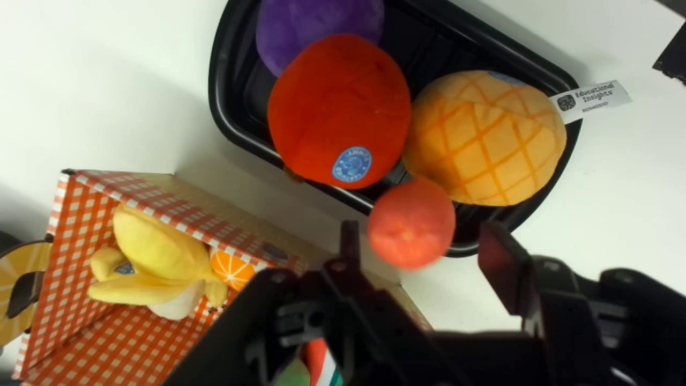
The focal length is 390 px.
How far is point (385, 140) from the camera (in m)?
0.20
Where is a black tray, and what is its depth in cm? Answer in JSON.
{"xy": [439, 42], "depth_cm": 27.5}
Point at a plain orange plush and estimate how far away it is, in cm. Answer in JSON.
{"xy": [339, 114], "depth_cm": 18.5}
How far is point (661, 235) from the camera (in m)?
0.31
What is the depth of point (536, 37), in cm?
27.8
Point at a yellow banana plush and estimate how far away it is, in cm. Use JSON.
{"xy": [153, 274], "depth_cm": 28.1}
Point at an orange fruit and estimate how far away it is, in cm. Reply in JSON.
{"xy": [232, 268], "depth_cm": 29.7}
